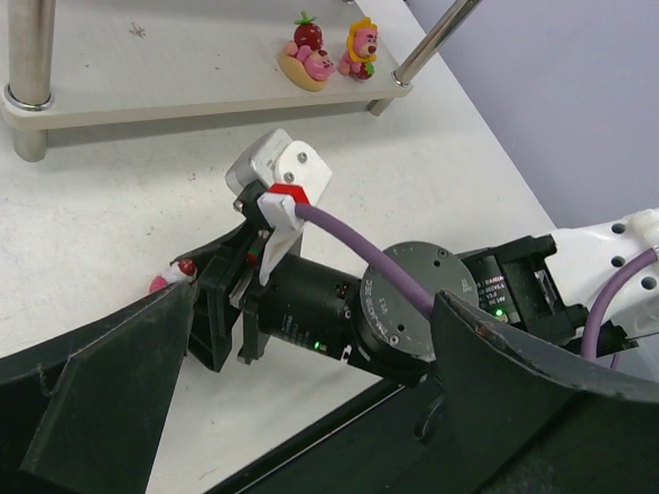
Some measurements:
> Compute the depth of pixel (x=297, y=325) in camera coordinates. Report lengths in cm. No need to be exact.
27
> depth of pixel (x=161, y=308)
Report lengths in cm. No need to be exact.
12
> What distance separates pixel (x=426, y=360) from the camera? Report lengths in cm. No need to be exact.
21
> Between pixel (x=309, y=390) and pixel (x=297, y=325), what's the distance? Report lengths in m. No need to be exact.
0.16
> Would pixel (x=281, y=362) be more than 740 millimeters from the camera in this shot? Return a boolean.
false
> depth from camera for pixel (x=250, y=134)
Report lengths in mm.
511
